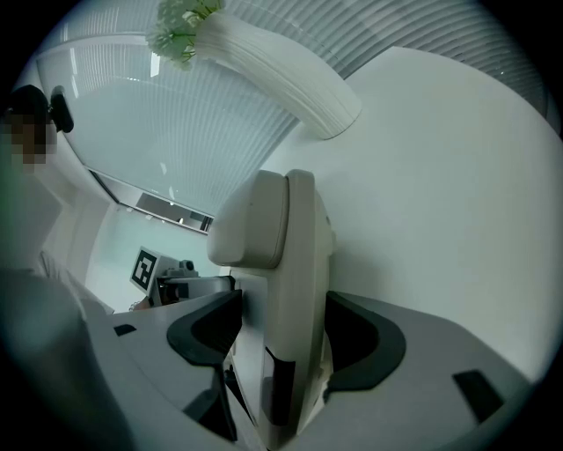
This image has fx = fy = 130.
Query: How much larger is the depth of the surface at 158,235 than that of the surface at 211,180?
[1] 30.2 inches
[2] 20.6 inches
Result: 1
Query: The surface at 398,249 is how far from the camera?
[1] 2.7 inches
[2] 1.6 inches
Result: 1
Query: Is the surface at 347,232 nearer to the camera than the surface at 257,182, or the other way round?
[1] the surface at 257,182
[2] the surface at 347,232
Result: 1
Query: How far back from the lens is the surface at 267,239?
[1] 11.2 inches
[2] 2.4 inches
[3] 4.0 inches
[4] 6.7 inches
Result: 2
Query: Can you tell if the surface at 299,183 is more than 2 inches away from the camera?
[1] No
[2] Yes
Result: 2
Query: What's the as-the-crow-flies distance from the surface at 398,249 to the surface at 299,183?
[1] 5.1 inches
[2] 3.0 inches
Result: 2
